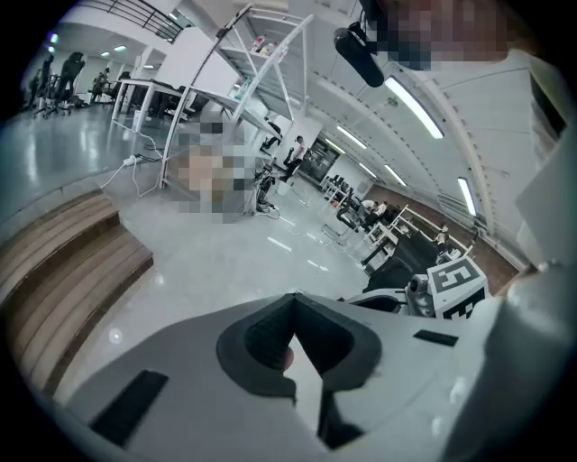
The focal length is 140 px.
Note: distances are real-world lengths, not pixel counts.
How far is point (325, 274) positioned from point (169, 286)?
4.826 ft

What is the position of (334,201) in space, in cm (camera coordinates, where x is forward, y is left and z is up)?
(547.2, -188.0, 111.5)

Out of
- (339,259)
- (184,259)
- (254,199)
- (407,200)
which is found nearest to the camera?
(184,259)

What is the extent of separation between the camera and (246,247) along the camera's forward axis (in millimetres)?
1198

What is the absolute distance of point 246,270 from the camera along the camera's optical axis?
1005 millimetres

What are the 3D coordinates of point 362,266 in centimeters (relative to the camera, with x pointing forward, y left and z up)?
(232.2, -136.6, -72.0)

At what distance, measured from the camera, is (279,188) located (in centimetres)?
299.7

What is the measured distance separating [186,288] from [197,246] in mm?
349

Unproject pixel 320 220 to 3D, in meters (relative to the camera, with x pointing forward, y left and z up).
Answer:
(3.097, -0.707, 0.178)

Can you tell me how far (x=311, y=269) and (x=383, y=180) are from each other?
6.023 meters

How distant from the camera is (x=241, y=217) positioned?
4.951 feet

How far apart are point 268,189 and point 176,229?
1.422m

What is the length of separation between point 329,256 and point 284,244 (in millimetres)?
779

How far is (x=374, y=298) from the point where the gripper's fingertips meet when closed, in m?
0.146

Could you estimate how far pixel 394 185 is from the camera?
4995mm

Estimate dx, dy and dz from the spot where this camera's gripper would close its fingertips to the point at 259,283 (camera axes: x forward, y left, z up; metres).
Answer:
(0.859, 0.240, -0.365)

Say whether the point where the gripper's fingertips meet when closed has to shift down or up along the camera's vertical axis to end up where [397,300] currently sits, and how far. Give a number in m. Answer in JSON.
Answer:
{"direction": "down", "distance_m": 0.048}

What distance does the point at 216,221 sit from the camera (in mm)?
1237

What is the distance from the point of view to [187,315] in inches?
21.35

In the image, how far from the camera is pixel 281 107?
5.708ft

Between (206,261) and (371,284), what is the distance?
50.46 inches

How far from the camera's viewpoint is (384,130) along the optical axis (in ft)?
8.752

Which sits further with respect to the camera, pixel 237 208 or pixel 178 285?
pixel 237 208

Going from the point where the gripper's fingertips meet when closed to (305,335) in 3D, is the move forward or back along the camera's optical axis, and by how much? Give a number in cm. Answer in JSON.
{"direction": "back", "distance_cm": 2.8}

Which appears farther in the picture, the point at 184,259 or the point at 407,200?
the point at 407,200

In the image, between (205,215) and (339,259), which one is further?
(339,259)

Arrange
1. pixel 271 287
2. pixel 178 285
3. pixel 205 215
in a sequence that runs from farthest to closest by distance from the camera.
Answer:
pixel 205 215
pixel 271 287
pixel 178 285
